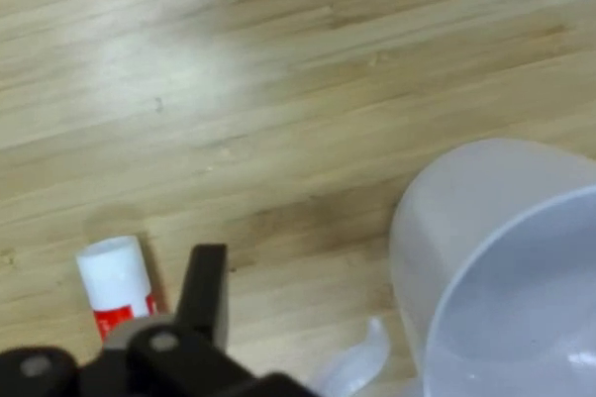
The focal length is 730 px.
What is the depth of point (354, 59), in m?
0.213
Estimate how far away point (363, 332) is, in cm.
23.3
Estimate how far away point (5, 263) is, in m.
0.229
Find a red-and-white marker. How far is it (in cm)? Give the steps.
Location: (109, 260)
Edge pixels: (88, 294), (148, 275)
Apparent size = √((148 − 88)² + (294 − 275)²) = 63 px
Physical size ≈ 1.8 cm
Distance = focal length × physical size / apparent size = 730 × 1.8 / 63 = 20.9 cm
